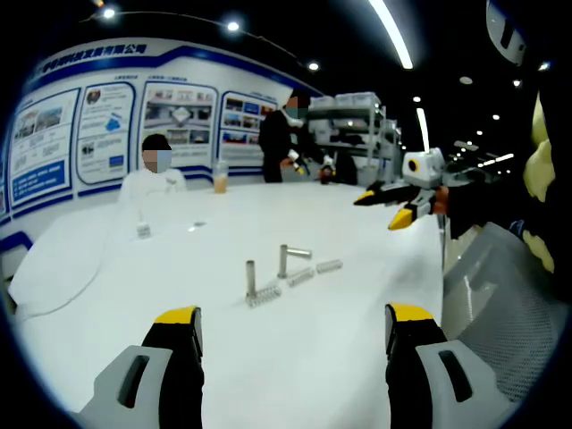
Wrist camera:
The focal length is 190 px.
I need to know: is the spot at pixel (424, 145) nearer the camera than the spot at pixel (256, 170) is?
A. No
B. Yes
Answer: A.
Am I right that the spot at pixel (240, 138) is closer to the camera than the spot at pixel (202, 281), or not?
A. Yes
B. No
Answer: B.
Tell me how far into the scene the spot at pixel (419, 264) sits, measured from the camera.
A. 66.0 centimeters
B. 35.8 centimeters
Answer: B.
